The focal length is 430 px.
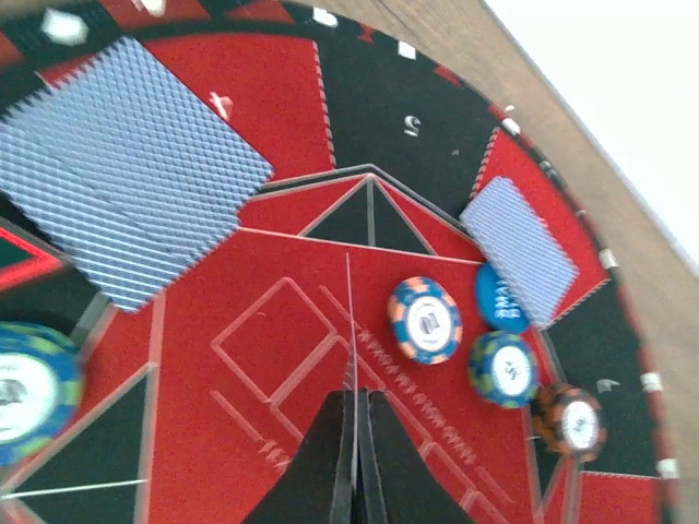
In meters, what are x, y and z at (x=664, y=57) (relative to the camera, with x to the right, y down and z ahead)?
(0.229, -0.148, 0.305)

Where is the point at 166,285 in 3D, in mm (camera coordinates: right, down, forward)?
(-74, 10, 173)

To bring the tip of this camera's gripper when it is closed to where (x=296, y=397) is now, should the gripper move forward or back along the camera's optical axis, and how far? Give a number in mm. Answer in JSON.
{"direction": "forward", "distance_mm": 93}

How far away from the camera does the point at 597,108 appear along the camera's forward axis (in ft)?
1.159

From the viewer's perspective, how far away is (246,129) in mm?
207

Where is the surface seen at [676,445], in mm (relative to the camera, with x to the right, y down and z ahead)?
(243, 136, 312)

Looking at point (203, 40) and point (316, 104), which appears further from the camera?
point (316, 104)

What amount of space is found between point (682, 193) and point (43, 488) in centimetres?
47.5

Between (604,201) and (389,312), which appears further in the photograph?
(604,201)

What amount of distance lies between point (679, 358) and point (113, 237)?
41.0 centimetres

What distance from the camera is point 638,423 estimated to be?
0.967 ft

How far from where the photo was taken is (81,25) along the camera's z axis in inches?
7.13

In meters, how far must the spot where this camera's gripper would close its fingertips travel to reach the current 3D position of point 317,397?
0.103

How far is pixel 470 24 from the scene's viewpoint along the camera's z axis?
312 mm

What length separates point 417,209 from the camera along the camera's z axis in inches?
9.68

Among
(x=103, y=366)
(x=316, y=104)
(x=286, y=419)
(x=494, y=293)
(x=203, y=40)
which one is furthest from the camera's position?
(x=494, y=293)

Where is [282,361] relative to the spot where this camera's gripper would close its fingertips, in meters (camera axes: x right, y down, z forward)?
(-0.030, 0.010, 0.094)

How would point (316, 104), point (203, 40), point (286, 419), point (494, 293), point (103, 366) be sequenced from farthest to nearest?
1. point (494, 293)
2. point (316, 104)
3. point (203, 40)
4. point (286, 419)
5. point (103, 366)

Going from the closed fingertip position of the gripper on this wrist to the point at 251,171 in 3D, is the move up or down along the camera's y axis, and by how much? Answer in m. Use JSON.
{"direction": "up", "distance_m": 0.077}

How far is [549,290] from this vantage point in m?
0.273

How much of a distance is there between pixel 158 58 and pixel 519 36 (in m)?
0.280

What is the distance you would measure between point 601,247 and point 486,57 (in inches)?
6.58

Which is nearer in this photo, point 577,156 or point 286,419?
point 286,419

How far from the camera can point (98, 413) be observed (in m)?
0.154

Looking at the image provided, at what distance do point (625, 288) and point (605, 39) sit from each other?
18.9cm

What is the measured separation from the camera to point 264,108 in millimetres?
214

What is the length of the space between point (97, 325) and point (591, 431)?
0.263 metres
